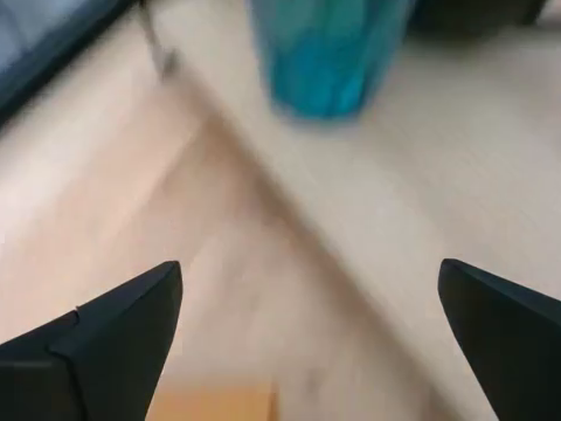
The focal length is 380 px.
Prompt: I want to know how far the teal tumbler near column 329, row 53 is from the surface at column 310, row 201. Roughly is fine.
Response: around 7 centimetres

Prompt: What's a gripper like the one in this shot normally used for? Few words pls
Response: Grasping and moving objects

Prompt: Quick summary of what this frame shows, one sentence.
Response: A blurry wrist-camera view of a pale surface, with dark gripper fingers at the lower left and right, a teal cup-like object near the top and an orange-tan item at the bottom edge.

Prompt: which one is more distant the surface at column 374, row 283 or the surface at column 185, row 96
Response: the surface at column 185, row 96

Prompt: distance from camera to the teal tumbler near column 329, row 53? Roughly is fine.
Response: around 16 centimetres

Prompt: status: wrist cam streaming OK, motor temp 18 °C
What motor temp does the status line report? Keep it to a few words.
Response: 18 °C

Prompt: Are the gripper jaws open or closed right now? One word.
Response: Open

